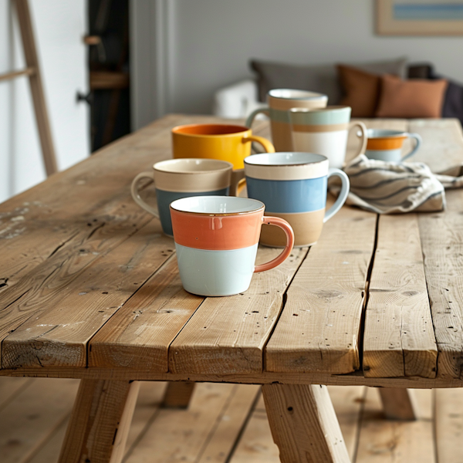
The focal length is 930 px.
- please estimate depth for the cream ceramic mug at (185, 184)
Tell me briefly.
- I'd say 104.9 cm.
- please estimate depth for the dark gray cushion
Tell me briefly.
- I'd say 375.0 cm.
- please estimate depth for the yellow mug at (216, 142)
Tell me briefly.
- I'd say 118.2 cm.
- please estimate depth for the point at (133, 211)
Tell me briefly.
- I'd say 120.7 cm.
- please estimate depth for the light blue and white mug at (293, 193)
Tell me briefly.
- I'd say 102.5 cm.
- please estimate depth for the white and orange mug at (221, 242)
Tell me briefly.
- I'd say 89.3 cm.
